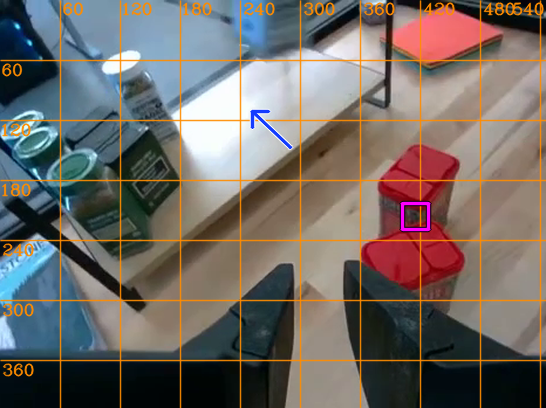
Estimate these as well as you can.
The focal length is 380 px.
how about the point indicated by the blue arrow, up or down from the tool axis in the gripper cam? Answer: up
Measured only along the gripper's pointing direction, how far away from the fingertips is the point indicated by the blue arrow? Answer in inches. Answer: 16 inches
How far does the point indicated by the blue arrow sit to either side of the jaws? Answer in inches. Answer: left by 2 inches
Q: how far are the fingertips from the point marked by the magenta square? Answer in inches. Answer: 9 inches
